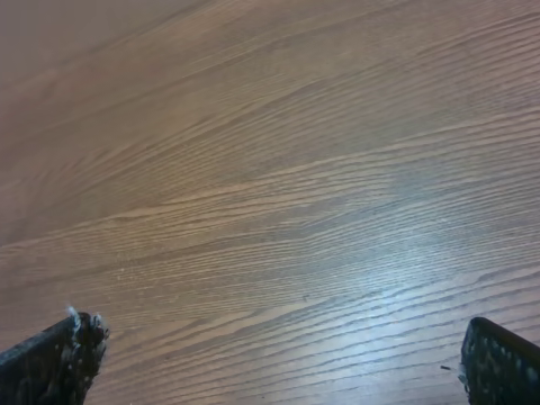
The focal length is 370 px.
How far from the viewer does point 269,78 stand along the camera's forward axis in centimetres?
52.6

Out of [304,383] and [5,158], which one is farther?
[5,158]

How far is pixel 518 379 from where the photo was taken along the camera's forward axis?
7.3cm

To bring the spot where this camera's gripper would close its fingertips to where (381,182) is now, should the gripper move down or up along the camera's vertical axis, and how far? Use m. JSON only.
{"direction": "up", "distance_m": 0.057}

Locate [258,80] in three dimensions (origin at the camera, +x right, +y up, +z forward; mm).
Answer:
(-16, 178, 533)

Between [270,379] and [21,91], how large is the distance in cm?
75.8

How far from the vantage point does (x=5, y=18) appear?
0.659 metres

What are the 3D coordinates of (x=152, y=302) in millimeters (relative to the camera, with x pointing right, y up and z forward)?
(-146, -124, 461)

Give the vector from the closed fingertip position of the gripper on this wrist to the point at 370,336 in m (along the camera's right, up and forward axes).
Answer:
(0.095, -0.098, 0.259)

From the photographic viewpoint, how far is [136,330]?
0.455m

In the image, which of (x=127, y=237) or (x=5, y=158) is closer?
(x=127, y=237)

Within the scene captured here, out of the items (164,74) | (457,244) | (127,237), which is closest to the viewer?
(457,244)

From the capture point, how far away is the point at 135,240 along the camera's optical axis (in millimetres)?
508

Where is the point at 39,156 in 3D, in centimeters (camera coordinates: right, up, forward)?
(-40.4, 8.0, 65.6)

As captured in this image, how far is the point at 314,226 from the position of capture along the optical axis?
41.7cm

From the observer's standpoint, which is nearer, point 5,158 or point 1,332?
point 1,332

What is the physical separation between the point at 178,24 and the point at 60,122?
27.7cm

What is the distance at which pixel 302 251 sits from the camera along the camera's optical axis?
412mm

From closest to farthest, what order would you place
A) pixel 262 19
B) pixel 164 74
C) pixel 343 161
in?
pixel 343 161
pixel 262 19
pixel 164 74

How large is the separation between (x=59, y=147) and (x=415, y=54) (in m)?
0.590

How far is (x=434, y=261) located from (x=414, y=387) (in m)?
0.119

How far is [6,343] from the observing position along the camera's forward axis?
52.5 centimetres

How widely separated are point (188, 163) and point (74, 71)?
15.09 inches

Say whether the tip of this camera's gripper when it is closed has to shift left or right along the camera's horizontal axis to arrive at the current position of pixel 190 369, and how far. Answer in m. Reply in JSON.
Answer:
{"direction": "left", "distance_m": 0.092}

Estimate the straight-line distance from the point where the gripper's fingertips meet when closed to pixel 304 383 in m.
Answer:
0.305

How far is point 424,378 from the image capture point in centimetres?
32.4

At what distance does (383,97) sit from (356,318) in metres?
0.266
